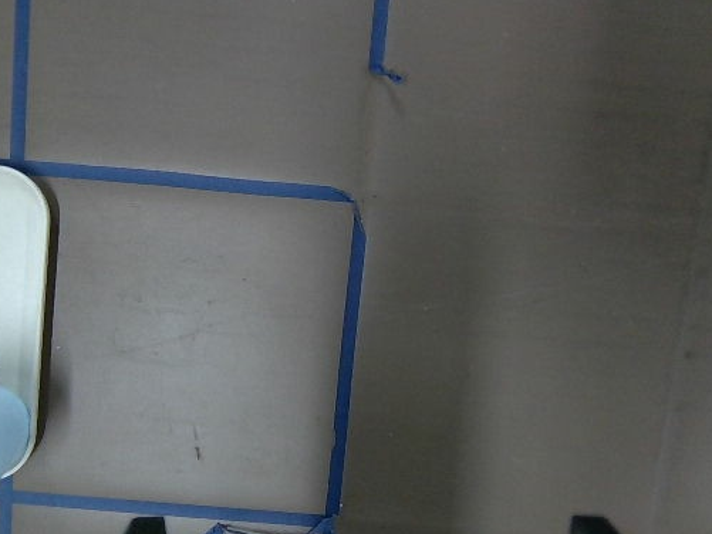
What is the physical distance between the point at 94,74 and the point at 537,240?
327 millimetres

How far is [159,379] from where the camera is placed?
464 mm

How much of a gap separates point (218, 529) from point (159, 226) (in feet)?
0.74

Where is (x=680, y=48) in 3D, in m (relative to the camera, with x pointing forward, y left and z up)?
(0.468, -0.221, 0.149)

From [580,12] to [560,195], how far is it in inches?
4.86

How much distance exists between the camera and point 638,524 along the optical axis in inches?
19.51

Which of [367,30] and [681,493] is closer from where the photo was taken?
[367,30]

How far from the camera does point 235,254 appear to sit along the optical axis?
46.0 centimetres

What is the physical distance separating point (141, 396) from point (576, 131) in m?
0.36

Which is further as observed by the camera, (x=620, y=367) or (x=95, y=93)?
(x=620, y=367)

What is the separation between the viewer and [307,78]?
0.45 metres

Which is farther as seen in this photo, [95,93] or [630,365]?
[630,365]

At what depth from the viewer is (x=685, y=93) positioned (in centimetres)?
47.1

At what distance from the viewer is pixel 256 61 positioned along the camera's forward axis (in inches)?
17.74

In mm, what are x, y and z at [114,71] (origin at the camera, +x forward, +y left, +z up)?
(445, 164, 133)

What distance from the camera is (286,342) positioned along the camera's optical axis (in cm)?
46.8

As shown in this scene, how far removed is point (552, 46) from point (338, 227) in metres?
0.19

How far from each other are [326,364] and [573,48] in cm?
27.6

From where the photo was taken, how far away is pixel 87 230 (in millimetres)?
453

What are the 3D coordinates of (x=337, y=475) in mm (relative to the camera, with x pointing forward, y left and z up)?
(478, 14, -153)

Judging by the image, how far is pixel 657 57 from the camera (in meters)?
0.47
